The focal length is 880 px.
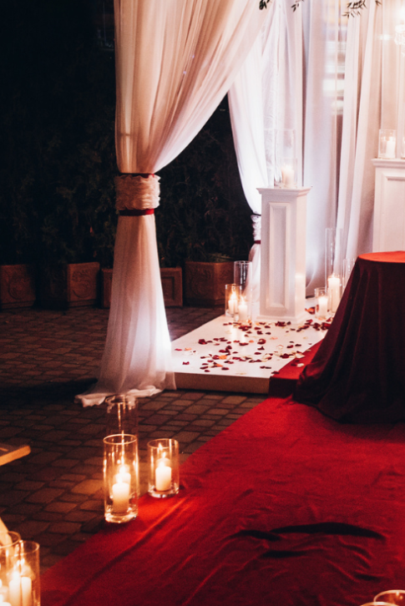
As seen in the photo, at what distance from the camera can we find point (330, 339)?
17.1 ft

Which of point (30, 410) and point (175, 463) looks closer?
point (175, 463)

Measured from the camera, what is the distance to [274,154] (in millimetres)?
7482

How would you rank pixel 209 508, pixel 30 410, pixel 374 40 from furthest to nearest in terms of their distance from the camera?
pixel 374 40 > pixel 30 410 > pixel 209 508

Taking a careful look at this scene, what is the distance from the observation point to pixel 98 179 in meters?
8.41

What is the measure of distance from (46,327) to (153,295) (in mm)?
2362

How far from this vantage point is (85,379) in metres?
5.78

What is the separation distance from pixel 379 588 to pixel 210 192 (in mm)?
5989

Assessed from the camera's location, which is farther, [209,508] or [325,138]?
[325,138]

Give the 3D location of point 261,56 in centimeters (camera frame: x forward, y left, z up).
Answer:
(727, -49, 203)

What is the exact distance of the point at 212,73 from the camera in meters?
5.43

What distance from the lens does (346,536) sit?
3338mm

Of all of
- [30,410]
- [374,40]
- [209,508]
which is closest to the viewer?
[209,508]

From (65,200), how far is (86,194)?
0.70ft

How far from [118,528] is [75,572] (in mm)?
373

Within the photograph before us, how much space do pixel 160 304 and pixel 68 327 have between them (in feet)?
7.28

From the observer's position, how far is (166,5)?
208 inches

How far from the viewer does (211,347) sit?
621 cm

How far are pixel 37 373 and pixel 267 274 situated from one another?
1986mm

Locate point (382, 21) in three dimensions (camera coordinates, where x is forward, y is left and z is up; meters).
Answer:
(7.57, -1.55, 2.42)

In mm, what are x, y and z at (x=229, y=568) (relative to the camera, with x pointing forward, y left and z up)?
(3092, -94, -935)

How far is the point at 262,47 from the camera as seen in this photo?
7423 mm
